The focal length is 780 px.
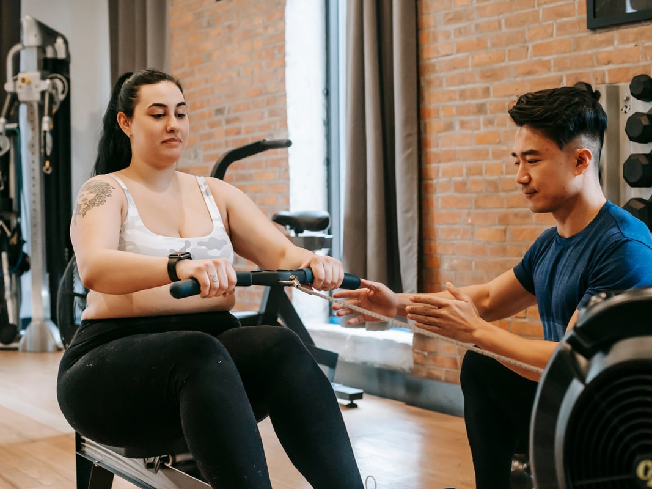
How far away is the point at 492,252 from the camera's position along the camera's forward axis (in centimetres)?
295

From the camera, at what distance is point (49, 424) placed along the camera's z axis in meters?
3.02

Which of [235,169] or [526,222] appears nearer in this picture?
[526,222]

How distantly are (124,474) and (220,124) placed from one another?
283cm

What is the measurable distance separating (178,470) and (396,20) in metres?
2.19

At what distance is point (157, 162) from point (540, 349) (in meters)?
0.96

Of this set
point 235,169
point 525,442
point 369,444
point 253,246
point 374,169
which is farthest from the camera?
point 235,169

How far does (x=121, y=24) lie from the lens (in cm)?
482

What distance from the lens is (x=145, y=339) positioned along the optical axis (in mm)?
1527

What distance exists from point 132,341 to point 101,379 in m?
0.09

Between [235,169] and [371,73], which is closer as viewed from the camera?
[371,73]

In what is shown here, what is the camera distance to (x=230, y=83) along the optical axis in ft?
13.8

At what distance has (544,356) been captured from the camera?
4.39ft

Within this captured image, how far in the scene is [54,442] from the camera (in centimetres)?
278

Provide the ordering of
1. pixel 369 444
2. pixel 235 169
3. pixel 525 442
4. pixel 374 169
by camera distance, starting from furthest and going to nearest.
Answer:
pixel 235 169
pixel 374 169
pixel 369 444
pixel 525 442

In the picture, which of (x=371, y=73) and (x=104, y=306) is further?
(x=371, y=73)

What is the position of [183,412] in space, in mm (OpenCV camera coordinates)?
(-257, 303, 1413)

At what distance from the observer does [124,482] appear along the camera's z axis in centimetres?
238

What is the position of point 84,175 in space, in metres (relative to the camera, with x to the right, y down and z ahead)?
(-1.58, -0.45, 5.10)

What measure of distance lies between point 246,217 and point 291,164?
6.54 feet

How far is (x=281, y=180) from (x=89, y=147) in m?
1.82

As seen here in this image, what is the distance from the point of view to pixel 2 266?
474 cm

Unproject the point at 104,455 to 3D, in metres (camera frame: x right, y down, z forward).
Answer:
(-0.50, 0.48, 1.78)
